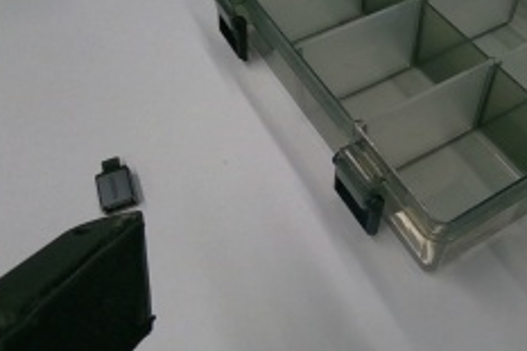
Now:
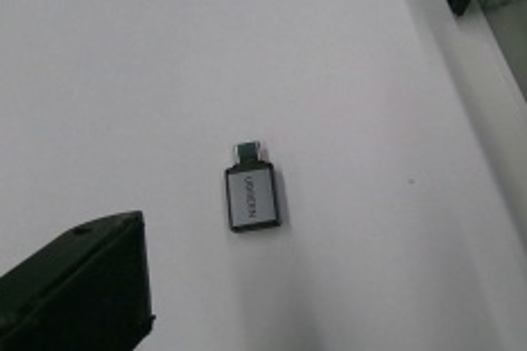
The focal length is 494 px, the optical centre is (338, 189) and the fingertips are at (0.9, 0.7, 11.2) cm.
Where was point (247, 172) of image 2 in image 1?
[110, 174]
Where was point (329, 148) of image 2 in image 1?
[168, 153]
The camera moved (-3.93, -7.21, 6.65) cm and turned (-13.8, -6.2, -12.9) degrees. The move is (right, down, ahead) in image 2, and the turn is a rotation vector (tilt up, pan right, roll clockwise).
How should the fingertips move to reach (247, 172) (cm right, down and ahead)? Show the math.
Same point in image 1: (110, 174)
Lens distortion: small
Corrected for the turn = (110, 174) rotated by (13.8, 6.2, 12.9) degrees = (185, 10)
Parallax in y = 10 − 172 = -162 px
Pixels from centre = 10 − 189 = -179 px
Depth = (focal length × move down − pixels from centre × move ahead) / parallax = (494 × (-7.21) − (-179) × 6.65) / (-162) = (-3561.74 − (-1190.35)) / (-162) = -2371.39 / (-162) = 14.6 cm
Right of the camera = (x − centre x) × depth / focal length = (247 − 338) × 14.6 / 494 = -2.7 cm
Down from the camera = (y − centre y) × depth / focal length = (172 − 189) × 14.6 / 494 = -0.5 cm
Offset = (right, down, depth) − fingertips = (-2.7, -0.5, 14.6) − (0.9, 0.7, 11.2) = (-3.6, -1.2, 3.4) cm
Between the fingers? no
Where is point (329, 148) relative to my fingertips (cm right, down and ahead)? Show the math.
Same point in image 1: (168, 153)
Lens distortion: small
Corrected for the turn = (168, 153) rotated by (13.8, 6.2, 12.9) degrees = (244, 0)
Parallax in y = 0 − 148 = -148 px
Pixels from centre = 0 − 189 = -189 px
Depth = (focal length × move down − pixels from centre × move ahead) / parallax = (494 × (-7.21) − (-189) × 6.65) / (-148) = (-3561.74 − (-1256.85)) / (-148) = -2304.89 / (-148) = 15.6 cm
Right of the camera = (x − centre x) × depth / focal length = (329 − 338) × 15.6 / 494 = -0.3 cm
Down from the camera = (y − centre y) × depth / focal length = (148 − 189) × 15.6 / 494 = -1.3 cm
Offset = (right, down, depth) − fingertips = (-0.3, -1.3, 15.6) − (0.9, 0.7, 11.2) = (-1.2, -2.0, 4.4) cm
Between the fingers? no
